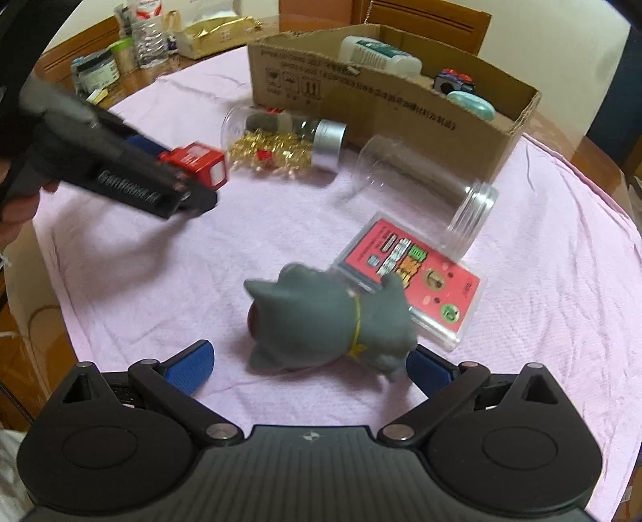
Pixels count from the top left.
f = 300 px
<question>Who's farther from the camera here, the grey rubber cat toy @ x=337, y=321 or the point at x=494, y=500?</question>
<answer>the grey rubber cat toy @ x=337, y=321</answer>
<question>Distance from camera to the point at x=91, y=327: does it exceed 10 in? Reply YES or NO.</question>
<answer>NO</answer>
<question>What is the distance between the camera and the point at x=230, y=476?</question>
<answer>about 4.3 cm</answer>
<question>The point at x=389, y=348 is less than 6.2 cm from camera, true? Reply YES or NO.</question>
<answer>NO</answer>
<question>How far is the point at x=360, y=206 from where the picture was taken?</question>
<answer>about 20.6 cm</answer>
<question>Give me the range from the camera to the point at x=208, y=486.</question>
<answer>about 3.9 cm</answer>
